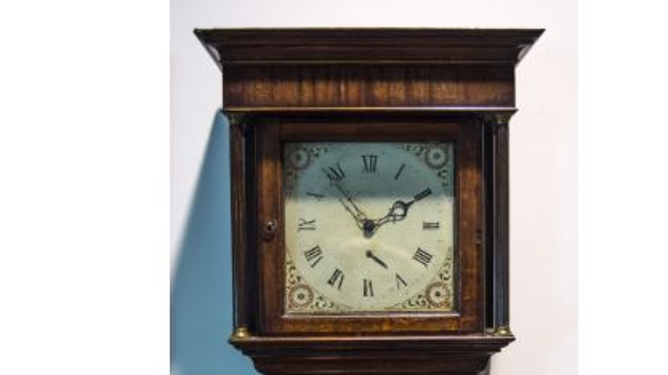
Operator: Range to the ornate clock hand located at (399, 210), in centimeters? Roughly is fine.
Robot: 195cm
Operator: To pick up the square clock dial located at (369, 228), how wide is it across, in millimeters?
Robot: 310mm
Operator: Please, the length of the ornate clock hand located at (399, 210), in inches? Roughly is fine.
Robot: 5in
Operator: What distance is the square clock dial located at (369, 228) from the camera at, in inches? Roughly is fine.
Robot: 77in
